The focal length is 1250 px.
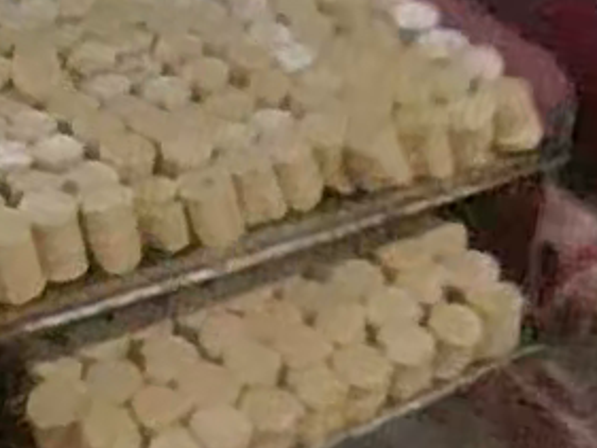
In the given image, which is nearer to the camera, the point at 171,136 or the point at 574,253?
the point at 171,136

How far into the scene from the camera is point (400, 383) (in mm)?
739

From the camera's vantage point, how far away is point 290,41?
0.85 meters

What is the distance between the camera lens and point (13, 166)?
2.341 feet

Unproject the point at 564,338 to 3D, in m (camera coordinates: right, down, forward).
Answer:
(0.200, 0.087, 0.964)

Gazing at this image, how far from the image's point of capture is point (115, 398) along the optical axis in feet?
2.28

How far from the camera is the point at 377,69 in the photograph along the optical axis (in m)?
0.83

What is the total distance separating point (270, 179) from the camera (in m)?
0.73

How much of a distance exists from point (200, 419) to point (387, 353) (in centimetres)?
12.6

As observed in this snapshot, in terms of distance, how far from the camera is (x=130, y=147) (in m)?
0.74

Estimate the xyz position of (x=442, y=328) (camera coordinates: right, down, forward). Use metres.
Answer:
(0.086, 0.063, 0.761)

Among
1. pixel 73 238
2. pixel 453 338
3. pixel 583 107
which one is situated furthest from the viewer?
pixel 583 107

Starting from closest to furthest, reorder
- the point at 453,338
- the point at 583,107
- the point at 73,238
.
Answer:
1. the point at 73,238
2. the point at 453,338
3. the point at 583,107

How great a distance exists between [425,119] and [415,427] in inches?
18.69

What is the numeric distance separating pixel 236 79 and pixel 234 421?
240mm

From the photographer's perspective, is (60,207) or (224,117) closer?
(60,207)

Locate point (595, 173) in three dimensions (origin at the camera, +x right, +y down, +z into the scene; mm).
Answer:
(213, -37, 924)

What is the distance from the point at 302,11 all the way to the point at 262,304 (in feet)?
0.77

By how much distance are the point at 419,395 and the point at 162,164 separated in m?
0.20

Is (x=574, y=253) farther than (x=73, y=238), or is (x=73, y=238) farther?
(x=574, y=253)

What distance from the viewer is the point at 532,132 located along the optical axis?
32.16 inches

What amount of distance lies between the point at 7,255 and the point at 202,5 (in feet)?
0.94

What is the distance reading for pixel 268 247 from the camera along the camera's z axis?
0.72 metres
